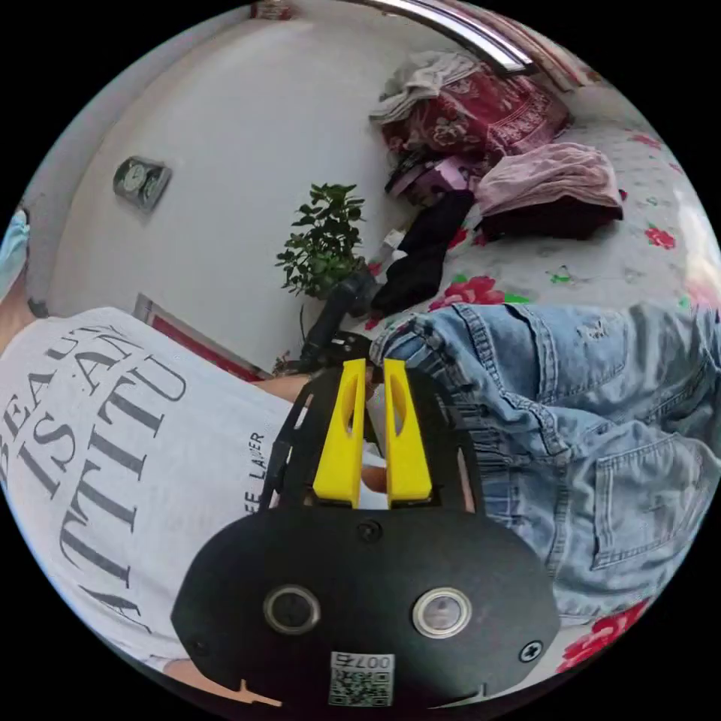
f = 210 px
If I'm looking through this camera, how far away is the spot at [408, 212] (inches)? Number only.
43.3
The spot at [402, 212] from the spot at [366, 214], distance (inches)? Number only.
9.4
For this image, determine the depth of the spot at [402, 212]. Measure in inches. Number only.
43.3
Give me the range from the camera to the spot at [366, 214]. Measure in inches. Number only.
42.4
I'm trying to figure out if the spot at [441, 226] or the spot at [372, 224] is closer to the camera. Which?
spot at [441, 226]
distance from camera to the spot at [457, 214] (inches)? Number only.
27.4
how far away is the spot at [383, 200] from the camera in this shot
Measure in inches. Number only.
41.0
